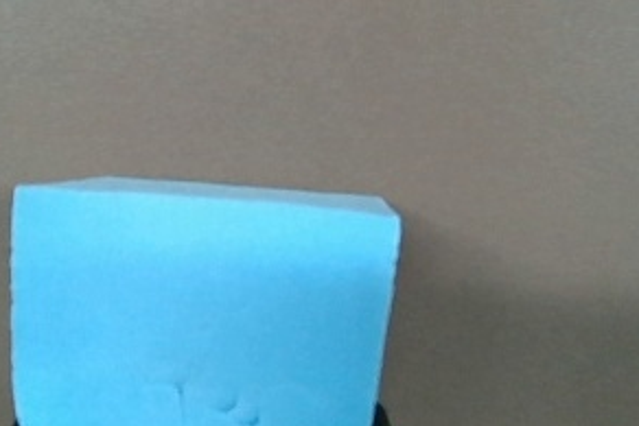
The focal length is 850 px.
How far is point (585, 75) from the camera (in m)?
0.189
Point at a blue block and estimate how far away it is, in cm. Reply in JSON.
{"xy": [200, 324], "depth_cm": 13.1}
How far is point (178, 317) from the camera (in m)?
0.131
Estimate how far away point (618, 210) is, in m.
0.189
